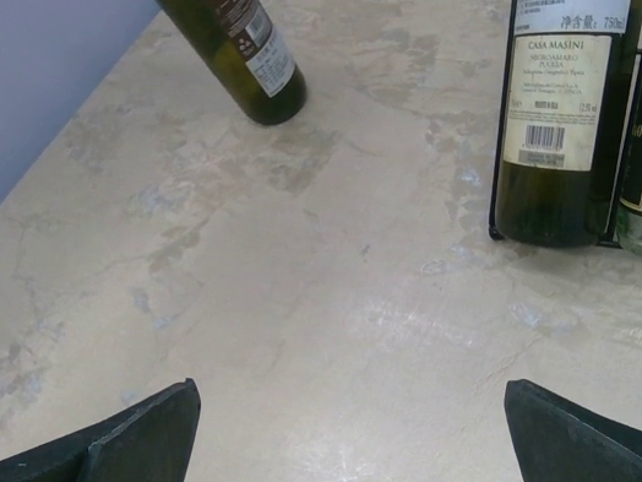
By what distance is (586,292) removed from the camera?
0.358m

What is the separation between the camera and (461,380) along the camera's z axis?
35.8 cm

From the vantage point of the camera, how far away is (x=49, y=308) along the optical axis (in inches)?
21.27

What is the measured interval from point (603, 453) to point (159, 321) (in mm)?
442

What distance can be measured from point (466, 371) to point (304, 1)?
0.507m

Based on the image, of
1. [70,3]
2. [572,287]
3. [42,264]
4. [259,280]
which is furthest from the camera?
[70,3]

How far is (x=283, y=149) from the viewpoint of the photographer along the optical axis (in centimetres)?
54.0

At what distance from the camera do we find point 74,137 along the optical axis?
685mm

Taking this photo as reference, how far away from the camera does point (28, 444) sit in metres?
0.463

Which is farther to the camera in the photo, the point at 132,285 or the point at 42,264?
the point at 42,264

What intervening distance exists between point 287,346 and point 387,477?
0.128 m

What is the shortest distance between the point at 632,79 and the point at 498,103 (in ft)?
0.555

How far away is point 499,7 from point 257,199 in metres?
0.315

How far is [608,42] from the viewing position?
0.963 feet

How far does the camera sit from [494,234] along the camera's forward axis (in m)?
0.399

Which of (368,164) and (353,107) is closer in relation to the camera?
(368,164)

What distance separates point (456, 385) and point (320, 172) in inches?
9.46

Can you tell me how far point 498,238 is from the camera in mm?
400

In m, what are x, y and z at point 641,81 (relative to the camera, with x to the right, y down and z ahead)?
(0.187, -0.093, 0.299)

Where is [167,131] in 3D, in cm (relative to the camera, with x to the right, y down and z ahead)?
(-17.4, -12.4, 62.5)

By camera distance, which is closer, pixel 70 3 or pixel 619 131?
pixel 619 131

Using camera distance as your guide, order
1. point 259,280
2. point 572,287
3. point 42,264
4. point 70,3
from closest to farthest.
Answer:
point 572,287 < point 259,280 < point 42,264 < point 70,3

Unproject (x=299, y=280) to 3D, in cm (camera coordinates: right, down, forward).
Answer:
(-1.7, 3.3, 45.1)
